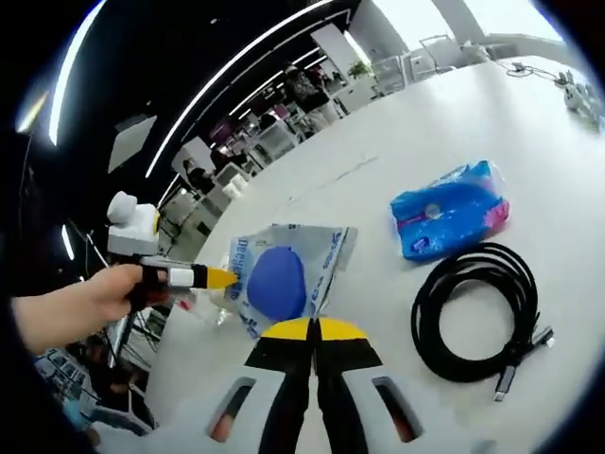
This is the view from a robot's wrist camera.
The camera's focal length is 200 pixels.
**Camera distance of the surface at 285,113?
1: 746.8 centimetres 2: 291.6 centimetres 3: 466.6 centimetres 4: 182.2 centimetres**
2

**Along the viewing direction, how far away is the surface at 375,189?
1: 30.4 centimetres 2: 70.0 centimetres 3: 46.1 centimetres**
1

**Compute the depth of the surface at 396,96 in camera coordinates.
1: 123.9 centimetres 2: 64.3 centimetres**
2

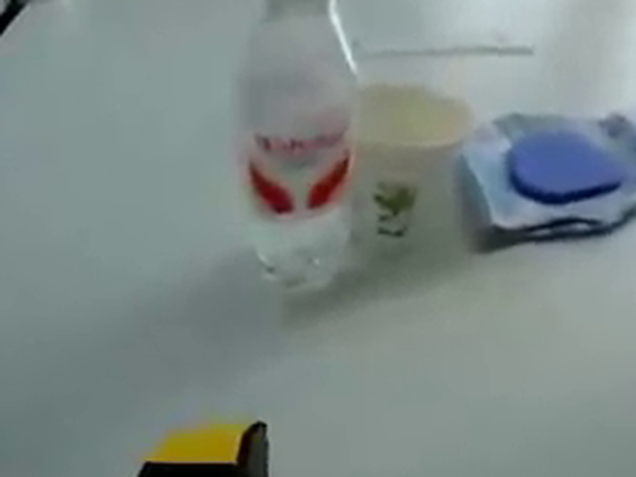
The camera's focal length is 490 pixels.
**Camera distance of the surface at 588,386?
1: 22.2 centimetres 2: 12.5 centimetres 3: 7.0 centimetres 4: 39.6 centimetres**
1

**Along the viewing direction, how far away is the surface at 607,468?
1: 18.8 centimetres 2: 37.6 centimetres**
1

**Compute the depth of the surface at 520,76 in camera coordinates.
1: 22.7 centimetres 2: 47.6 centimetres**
2

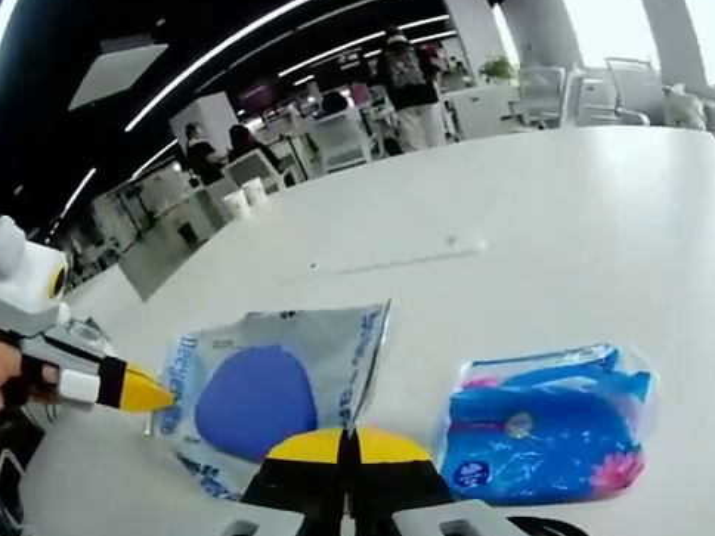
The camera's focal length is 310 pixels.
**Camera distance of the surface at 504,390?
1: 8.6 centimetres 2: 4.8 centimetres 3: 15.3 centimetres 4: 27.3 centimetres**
3

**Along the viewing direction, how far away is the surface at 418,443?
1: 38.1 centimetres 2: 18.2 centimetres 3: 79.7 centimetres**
2

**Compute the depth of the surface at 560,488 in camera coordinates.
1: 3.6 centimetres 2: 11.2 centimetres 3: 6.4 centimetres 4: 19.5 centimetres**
2

